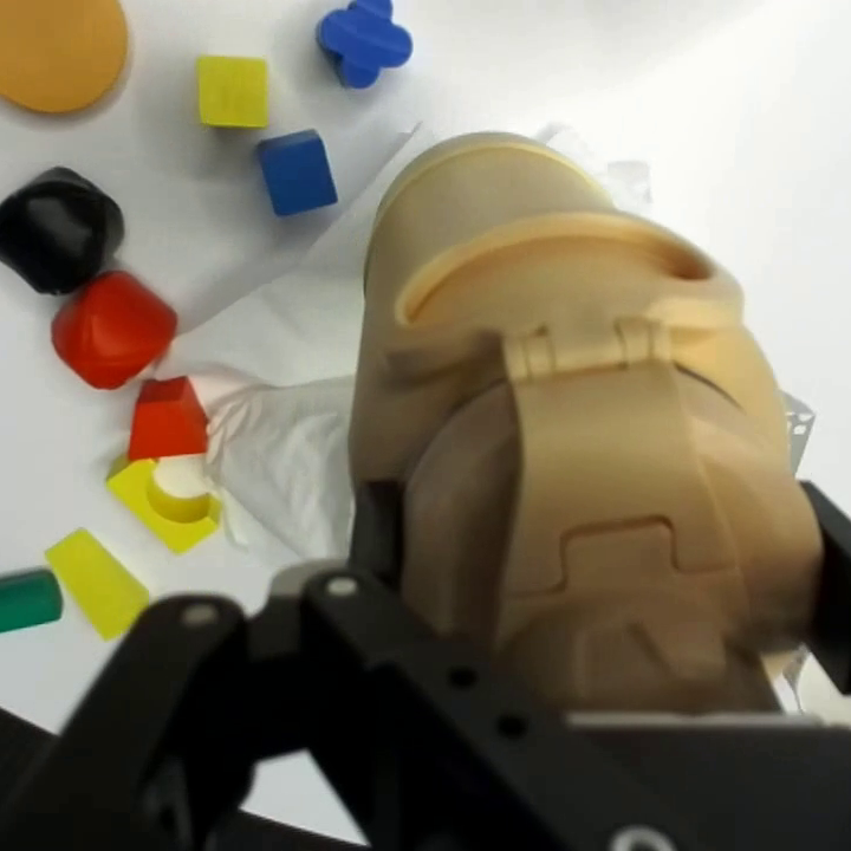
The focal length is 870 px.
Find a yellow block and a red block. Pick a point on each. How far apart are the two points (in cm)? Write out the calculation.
Yellow block: pixel (111, 595), depth ≈ 51.4 cm
Red block: pixel (116, 323), depth ≈ 43.1 cm
Difference in the image plane ≈ 15.4 cm
Depth difference = 51.4 - 43.1 = 8.3 cm
Distance = √(difference in the image plane² + depth difference²) = √(15.4² + 8.3²) = 17.5 cm
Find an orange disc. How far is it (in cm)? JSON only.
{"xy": [43, 45], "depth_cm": 40.0}
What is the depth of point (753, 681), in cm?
12.0
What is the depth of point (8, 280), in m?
0.452
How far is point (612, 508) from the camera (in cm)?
12.0
